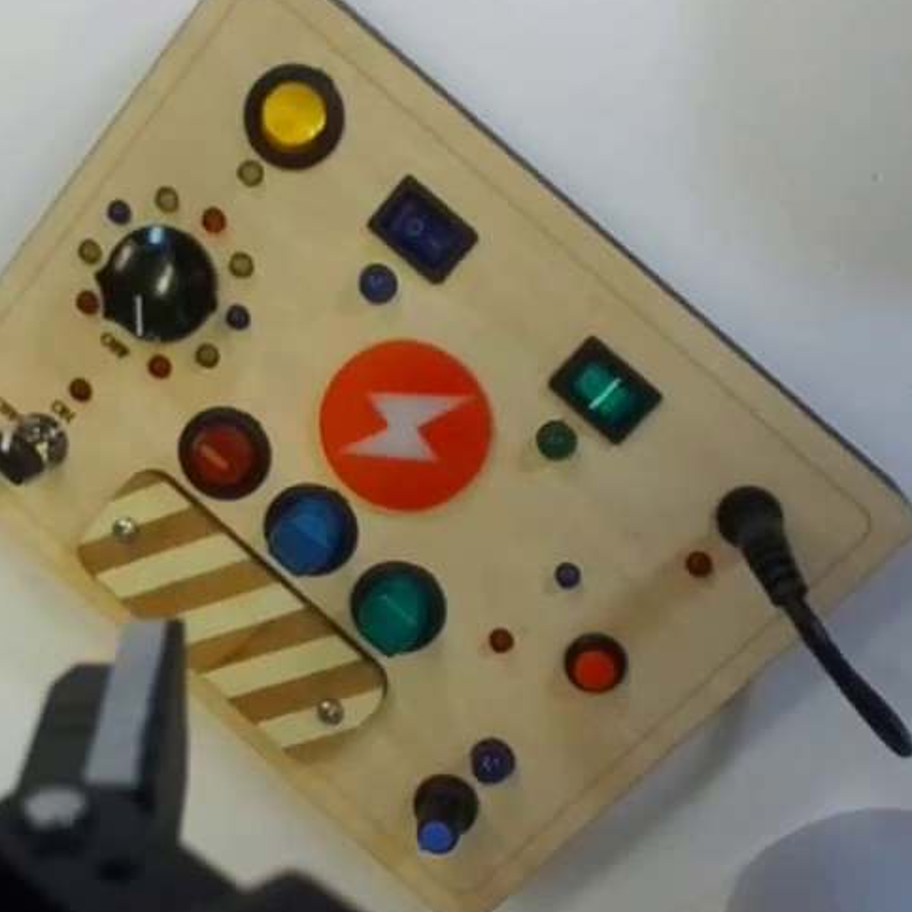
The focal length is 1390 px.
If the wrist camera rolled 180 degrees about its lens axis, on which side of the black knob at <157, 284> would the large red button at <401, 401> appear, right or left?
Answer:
left
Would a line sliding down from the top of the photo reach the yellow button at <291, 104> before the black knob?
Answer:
yes
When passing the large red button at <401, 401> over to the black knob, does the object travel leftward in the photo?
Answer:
yes
